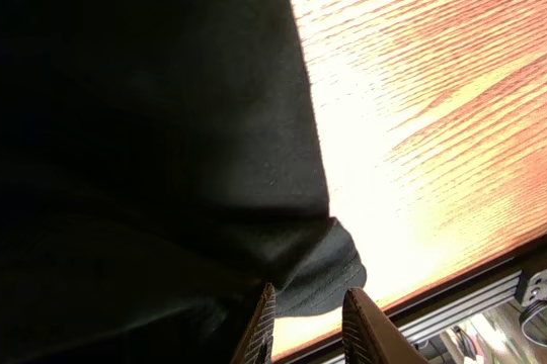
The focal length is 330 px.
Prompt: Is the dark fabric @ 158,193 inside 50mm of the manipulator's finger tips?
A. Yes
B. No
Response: B.

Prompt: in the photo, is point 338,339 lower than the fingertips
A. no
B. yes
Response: B.

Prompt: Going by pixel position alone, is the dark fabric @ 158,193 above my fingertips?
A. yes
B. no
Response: A.

